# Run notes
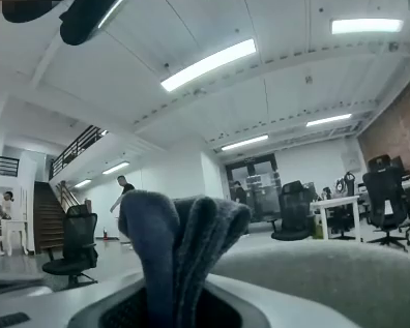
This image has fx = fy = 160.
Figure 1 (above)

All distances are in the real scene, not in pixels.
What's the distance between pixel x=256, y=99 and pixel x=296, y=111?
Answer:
I'd say 1.40 m.
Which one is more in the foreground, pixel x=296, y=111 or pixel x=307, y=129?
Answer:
Looks like pixel x=296, y=111.
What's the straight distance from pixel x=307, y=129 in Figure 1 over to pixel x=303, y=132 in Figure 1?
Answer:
roughly 0.21 m
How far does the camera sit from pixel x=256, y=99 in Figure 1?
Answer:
Maybe 3.38 m.
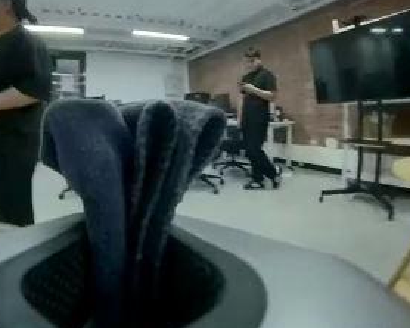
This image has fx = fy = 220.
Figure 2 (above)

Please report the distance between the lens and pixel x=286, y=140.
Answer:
4.59 m.
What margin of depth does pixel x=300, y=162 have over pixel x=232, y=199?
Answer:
It's 1.67 m farther away.
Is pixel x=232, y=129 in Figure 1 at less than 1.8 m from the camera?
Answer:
no
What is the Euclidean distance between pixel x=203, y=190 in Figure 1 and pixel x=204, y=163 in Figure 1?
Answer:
Roughly 0.79 m in a straight line.
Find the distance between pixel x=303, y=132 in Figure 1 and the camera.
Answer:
Somewhere near 4.73 m.
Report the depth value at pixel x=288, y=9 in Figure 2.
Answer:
Roughly 3.63 m from the viewpoint.
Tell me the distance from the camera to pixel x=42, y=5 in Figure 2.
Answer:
2.50 m.
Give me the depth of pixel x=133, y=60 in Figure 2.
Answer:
It's 4.99 m away.
